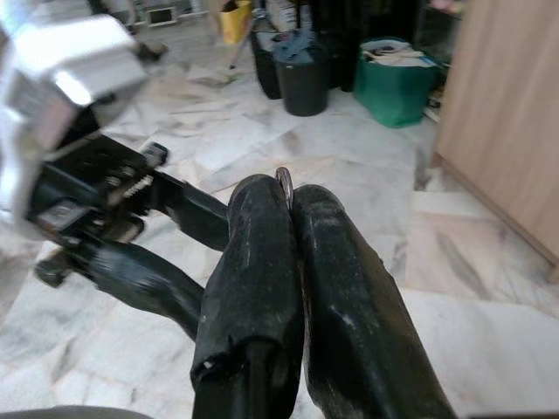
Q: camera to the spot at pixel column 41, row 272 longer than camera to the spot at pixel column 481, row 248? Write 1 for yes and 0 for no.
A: 0
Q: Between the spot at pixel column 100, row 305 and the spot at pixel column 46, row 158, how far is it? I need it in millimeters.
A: About 1108mm, straight-line.
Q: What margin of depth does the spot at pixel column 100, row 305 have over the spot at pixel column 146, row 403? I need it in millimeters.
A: About 217mm.
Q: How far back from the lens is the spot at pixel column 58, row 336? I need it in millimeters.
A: The spot at pixel column 58, row 336 sits about 1042mm away.
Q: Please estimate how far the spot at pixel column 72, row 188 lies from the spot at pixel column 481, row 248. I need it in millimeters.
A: My estimate is 1197mm.
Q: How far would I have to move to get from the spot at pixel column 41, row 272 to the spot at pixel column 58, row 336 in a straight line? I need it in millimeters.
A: Roughly 1096mm in a straight line.
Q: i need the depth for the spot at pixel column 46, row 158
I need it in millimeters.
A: Roughly 151mm from the viewpoint.
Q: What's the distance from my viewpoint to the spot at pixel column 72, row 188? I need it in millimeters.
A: Estimated at 153mm.
